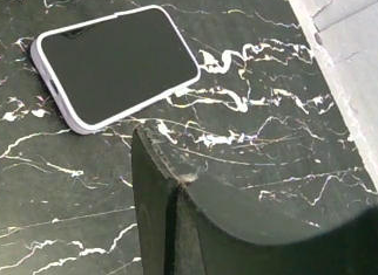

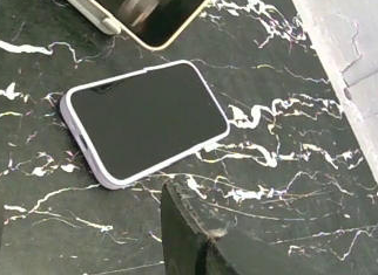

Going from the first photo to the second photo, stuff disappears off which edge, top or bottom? bottom
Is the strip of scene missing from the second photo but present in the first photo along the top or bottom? bottom
